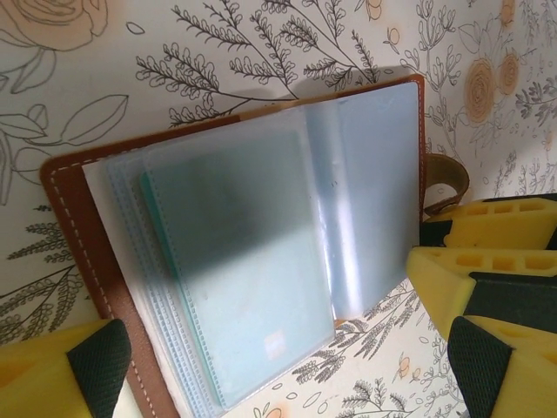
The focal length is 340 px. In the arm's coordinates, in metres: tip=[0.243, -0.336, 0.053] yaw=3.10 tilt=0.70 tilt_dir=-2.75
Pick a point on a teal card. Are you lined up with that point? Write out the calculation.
Teal card: pixel (235, 279)
Going straight down, the gripper lands at: (238, 299)
Gap right in the image ≈ -0.001 m
Gap up in the image ≈ 0.008 m
Image right, in the arm's axes = (cos(yaw), sin(yaw)) = (cos(3.10), sin(3.10)) = (-0.999, 0.042)
Image up, in the arm's axes = (-sin(yaw), cos(yaw)) = (-0.042, -0.999)
Move = gap right × image right + gap up × image up = -0.001 × (-0.999, 0.042) + 0.008 × (-0.042, -0.999) = (0.001, -0.008) m
Target = tip + move = (0.243, -0.336) + (0.001, -0.008) = (0.244, -0.344) m
Length of the move = √(0.001² + (-0.008)²) = 0.008 m
Lined up (within 0.02 m)? 0.008 < 0.02, so yes
